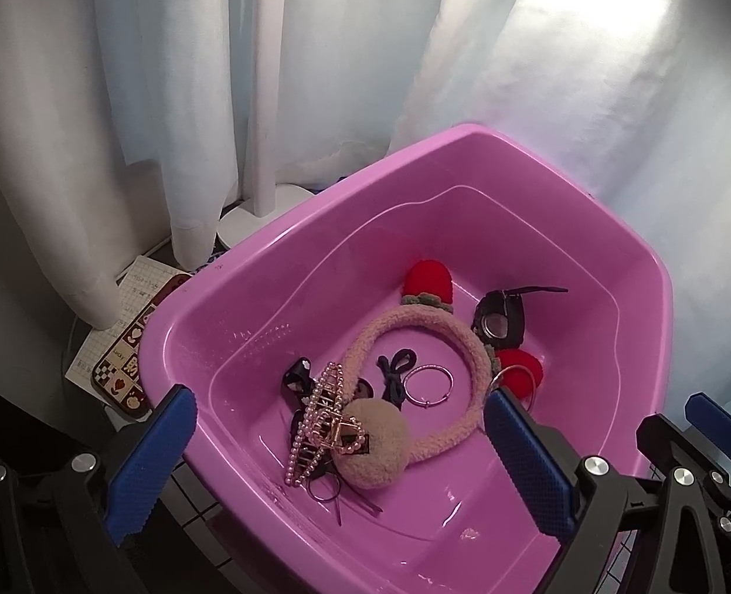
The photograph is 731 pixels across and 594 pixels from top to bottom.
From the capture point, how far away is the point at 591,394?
0.26 meters

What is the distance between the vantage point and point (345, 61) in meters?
0.33

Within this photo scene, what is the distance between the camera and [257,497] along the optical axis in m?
0.11

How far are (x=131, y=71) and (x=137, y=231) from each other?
19.9cm

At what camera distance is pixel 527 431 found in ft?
0.28

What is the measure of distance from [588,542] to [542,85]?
0.33 meters

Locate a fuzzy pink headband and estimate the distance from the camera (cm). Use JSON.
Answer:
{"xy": [429, 323], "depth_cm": 37.7}

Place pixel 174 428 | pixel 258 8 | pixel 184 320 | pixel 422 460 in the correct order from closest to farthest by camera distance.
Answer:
pixel 174 428, pixel 184 320, pixel 258 8, pixel 422 460

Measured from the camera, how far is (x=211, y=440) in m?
0.12

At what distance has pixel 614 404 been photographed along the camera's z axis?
0.696 feet

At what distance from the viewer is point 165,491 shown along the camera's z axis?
25.1cm

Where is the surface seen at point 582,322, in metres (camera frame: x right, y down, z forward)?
(0.239, 0.029, 0.342)

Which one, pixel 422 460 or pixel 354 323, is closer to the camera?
pixel 422 460

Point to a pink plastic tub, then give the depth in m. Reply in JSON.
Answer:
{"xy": [646, 271], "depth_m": 0.264}

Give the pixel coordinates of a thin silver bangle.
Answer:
(430, 385)

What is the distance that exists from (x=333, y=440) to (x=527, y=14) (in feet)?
1.27

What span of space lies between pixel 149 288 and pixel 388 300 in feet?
0.90

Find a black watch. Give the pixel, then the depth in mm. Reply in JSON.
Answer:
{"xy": [502, 321], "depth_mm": 369}

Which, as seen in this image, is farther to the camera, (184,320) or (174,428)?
(184,320)

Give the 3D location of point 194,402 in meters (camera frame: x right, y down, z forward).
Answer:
(-0.054, 0.034, 0.102)

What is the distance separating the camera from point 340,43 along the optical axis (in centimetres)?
29.8

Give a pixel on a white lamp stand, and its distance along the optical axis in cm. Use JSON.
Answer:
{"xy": [265, 206], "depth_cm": 42.2}
